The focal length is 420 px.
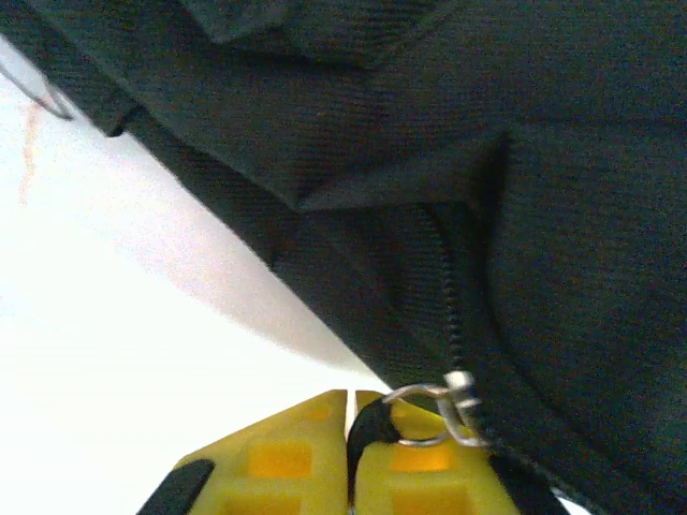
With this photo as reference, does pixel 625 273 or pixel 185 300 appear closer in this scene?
pixel 625 273

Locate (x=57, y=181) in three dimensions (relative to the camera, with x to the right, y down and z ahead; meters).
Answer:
(-0.075, -0.020, 0.109)

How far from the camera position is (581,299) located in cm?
6.9

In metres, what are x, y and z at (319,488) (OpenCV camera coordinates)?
(-0.003, 0.032, 0.057)

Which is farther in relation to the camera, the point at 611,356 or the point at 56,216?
the point at 56,216

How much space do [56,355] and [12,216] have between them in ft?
0.133

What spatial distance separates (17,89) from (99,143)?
0.021m

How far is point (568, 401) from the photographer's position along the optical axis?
0.070 meters

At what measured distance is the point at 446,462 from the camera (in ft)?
0.211

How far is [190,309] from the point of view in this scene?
4.70 inches

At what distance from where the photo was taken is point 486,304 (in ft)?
0.251

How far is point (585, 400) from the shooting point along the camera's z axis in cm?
7.0

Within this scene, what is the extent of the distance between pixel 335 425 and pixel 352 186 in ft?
0.144

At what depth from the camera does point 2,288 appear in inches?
4.47

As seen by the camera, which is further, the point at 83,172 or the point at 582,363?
the point at 83,172

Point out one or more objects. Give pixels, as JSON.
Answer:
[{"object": "metal ring", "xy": [429, 412]}]

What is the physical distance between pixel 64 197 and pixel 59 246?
1.3 cm

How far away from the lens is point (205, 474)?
60 millimetres
